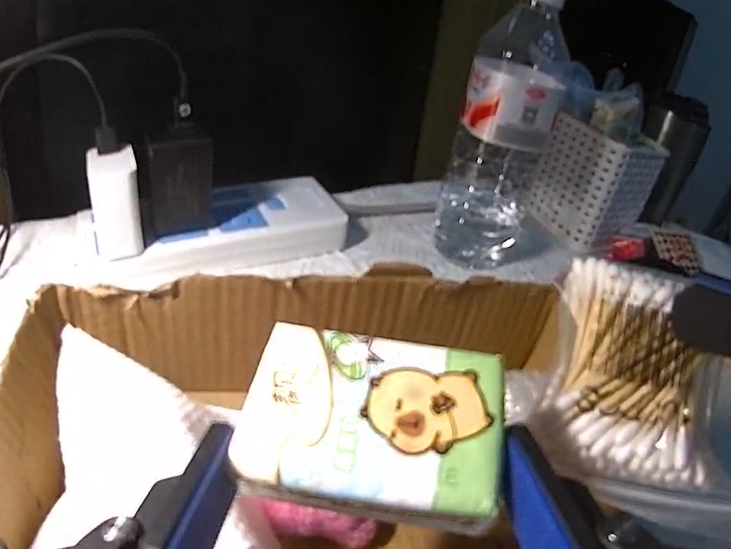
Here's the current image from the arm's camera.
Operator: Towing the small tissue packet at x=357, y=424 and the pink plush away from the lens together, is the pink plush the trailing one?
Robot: no
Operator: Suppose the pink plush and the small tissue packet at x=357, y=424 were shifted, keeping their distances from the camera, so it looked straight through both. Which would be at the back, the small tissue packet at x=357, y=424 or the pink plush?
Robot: the pink plush
